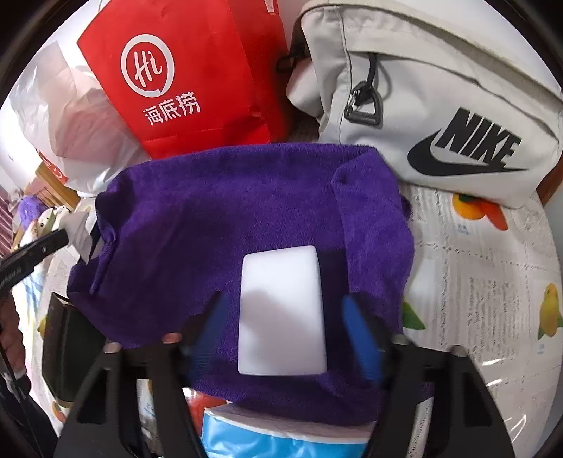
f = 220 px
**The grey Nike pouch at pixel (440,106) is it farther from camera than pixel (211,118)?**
No.

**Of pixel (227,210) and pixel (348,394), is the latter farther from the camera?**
No.

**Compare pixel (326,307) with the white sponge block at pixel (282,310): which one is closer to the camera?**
The white sponge block at pixel (282,310).

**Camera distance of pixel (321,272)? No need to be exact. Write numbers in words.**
Sixteen centimetres.

